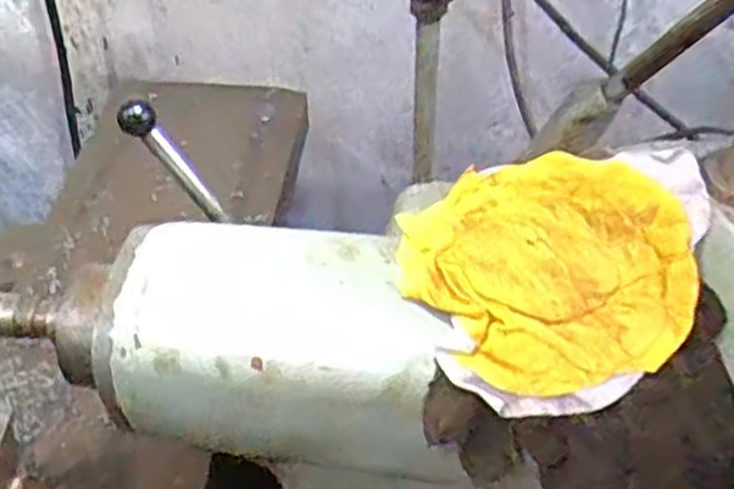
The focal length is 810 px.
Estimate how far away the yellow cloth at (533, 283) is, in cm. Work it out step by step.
Edge pixels: (397, 283), (700, 283)
True span ≈ 15.9 cm
Apparent span = 700 - 397 = 303 px
Depth = focal length × true span / apparent span = 810 × 15.9 / 303 = 42.5 cm
